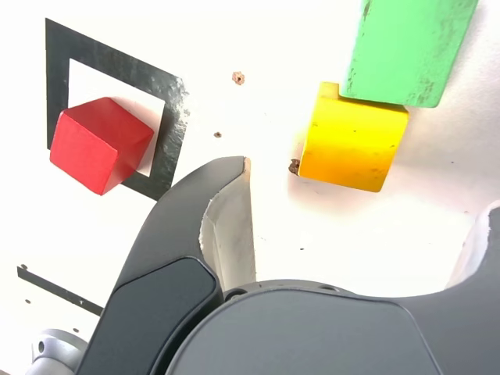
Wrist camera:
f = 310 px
For a two-finger grasp, how wide is the yellow cube located at (351, 141) (millimetres)? No need to be exact. Say it as you would aloud. -> Forty millimetres.
Looking at this photo, what's the depth of the yellow cube located at (351, 141) (millimetres)? No need to be exact. Say it as you would aloud. -> One hundred thirty-eight millimetres.
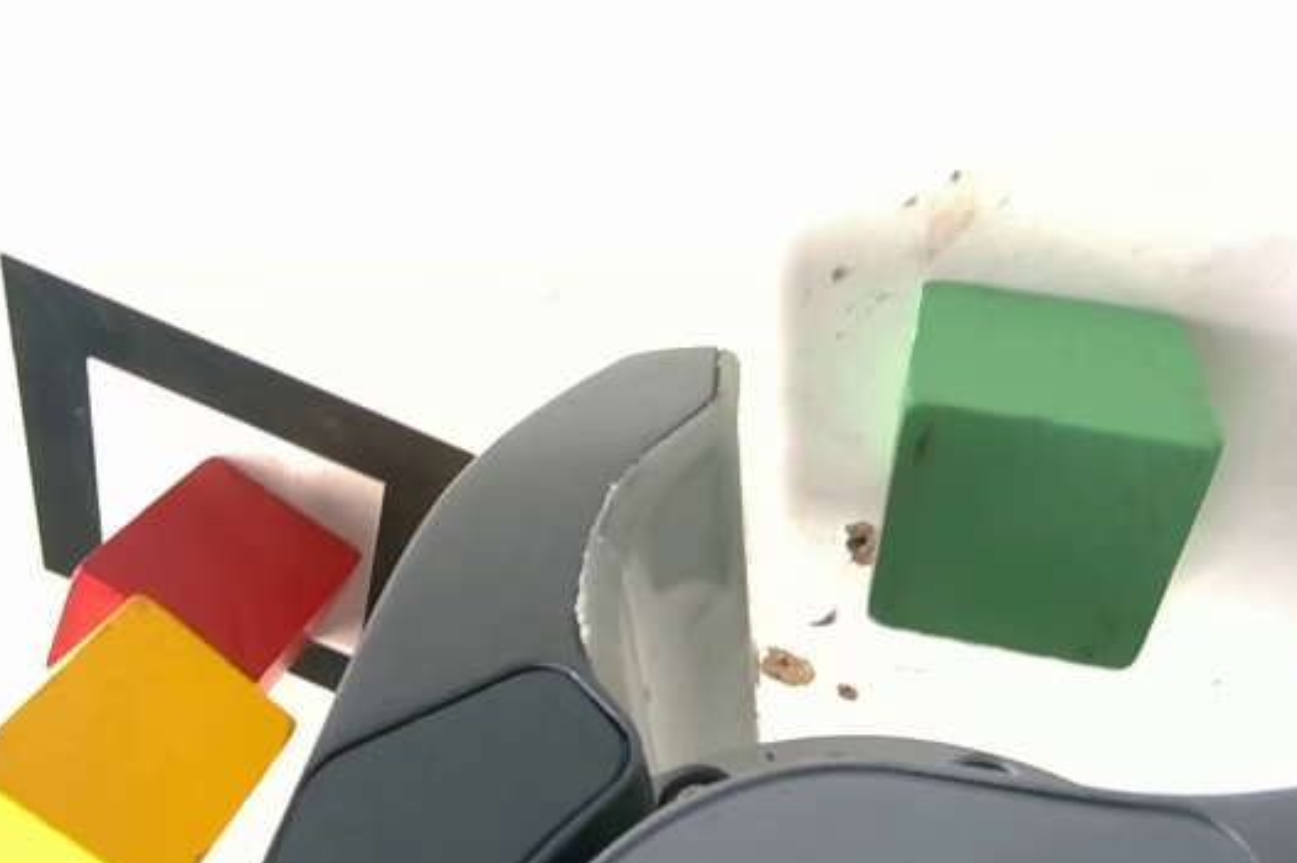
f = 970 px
For a two-finger grasp, how wide is the green cube located at (1046, 472) (millimetres)? No need to be exact. Say it as you would aloud. -> Forty millimetres.
Looking at this photo, what's the depth of the green cube located at (1046, 472) (millimetres)? No need to be exact. Say it as you would aloud. -> One hundred twenty-six millimetres.
